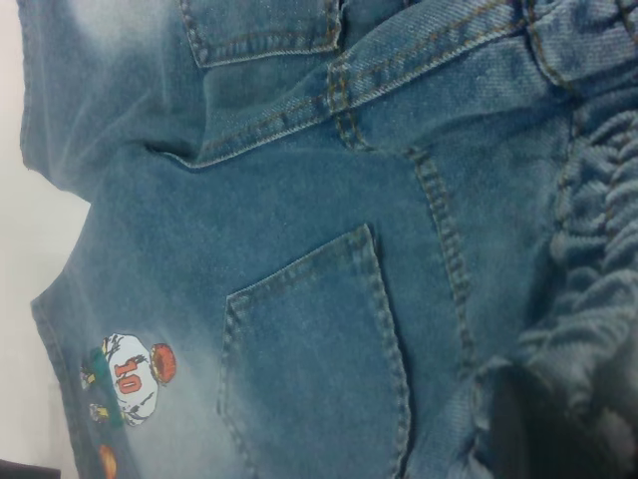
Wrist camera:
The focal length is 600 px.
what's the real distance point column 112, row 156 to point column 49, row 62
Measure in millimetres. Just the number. 92
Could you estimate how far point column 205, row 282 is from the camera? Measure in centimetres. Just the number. 33.4
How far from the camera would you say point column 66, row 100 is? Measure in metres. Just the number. 0.425
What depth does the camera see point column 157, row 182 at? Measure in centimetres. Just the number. 35.9
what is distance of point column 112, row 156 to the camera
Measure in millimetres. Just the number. 399
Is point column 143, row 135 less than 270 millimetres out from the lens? no
